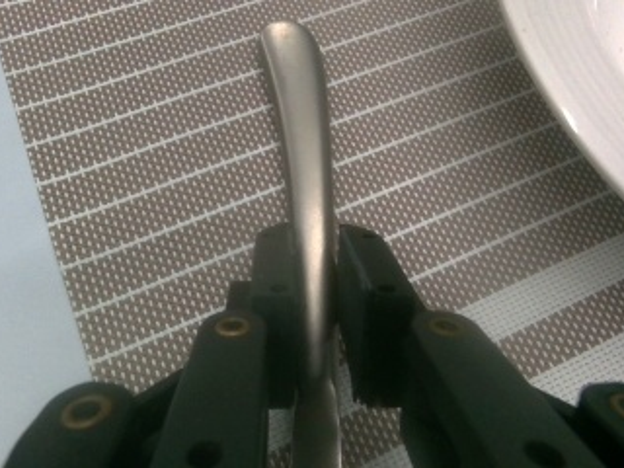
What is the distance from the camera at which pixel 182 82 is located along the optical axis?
124mm

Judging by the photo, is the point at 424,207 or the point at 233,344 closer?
the point at 233,344

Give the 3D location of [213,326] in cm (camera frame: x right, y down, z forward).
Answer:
(-1.6, 1.5, 6.8)

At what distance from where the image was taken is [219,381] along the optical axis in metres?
0.057

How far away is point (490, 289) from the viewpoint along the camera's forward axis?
11.8 centimetres

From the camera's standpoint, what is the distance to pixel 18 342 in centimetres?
9.8

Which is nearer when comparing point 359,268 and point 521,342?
point 359,268

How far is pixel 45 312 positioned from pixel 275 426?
2.53 inches

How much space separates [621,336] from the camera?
11.9 cm

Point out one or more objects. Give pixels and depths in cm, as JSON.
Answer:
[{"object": "metal utensil", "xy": [307, 147], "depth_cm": 11.3}, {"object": "striped placemat", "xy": [153, 147], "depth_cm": 11.7}]

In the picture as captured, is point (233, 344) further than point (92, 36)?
No

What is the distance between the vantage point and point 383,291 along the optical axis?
0.075 m

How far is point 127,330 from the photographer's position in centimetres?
10.3

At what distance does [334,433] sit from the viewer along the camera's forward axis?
0.087 meters

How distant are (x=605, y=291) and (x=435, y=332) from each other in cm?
8.0

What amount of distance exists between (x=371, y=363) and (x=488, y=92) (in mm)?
101

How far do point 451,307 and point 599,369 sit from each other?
0.041 m

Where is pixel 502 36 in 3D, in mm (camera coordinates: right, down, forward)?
(62, -65, 144)
